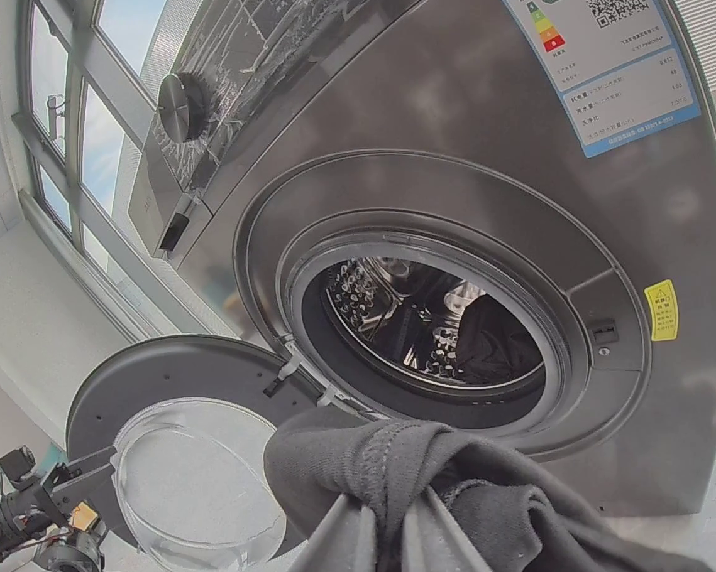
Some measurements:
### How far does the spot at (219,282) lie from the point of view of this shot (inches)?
16.8 in

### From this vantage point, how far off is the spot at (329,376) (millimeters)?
465 mm

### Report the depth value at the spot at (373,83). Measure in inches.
6.9 in

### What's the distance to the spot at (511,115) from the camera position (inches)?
6.0 in

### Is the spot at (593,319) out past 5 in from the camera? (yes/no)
yes

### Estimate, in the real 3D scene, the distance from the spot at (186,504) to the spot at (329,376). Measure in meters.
0.302 m

